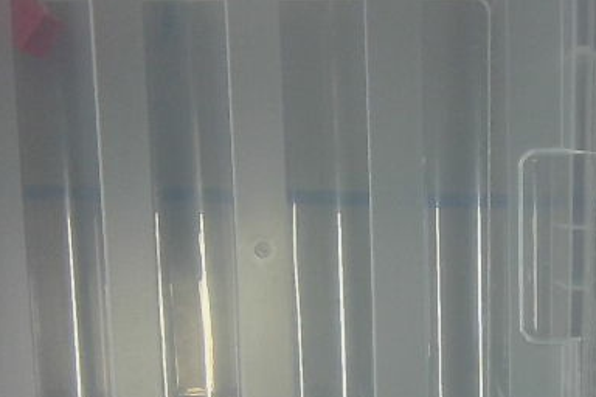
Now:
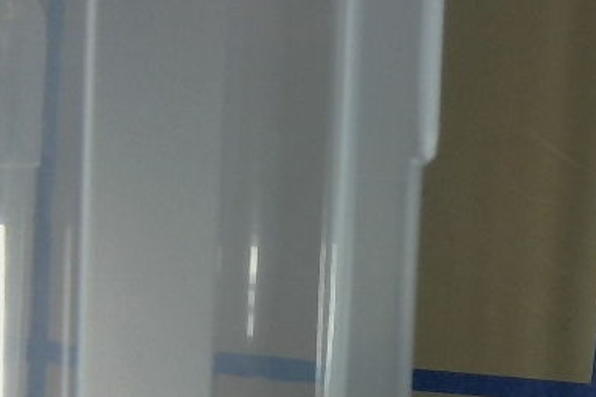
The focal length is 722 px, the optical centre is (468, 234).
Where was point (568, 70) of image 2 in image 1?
out of view
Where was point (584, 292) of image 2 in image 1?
out of view
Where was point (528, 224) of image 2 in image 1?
out of view
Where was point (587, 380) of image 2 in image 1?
out of view
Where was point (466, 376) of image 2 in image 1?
out of view
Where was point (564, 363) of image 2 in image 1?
out of view
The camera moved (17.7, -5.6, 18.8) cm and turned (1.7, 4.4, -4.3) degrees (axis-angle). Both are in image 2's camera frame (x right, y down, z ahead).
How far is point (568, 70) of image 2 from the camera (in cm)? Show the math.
In image 1: out of view, so can't triangulate
Estimated depth ≈ 31.1 cm
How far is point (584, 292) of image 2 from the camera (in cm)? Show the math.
In image 1: out of view, so can't triangulate
Estimated depth ≈ 31.8 cm
